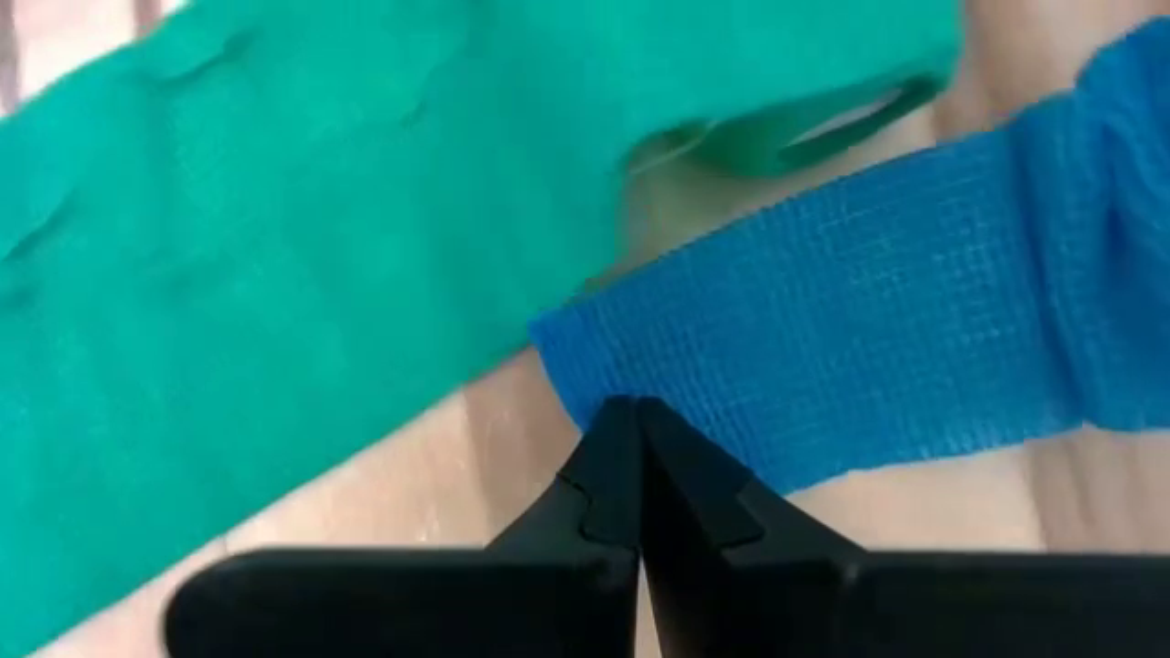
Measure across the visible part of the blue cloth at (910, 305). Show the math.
Actual size ≈ 5.1 cm
Edges: (849, 178), (979, 448)
Apparent size = √((979 − 849)² + (448 − 178)²) = 300 px
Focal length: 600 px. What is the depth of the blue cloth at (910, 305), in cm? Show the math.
Distance = focal length × actual size ÷ apparent size = 600 × 5.1 ÷ 300 = 10.2 cm
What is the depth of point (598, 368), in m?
0.104
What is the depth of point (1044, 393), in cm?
9.8
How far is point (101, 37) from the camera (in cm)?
12.0
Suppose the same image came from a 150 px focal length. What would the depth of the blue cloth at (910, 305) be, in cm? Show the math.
Distance = focal length × actual size ÷ apparent size = 150 × 5.1 ÷ 300 = 2.5 cm
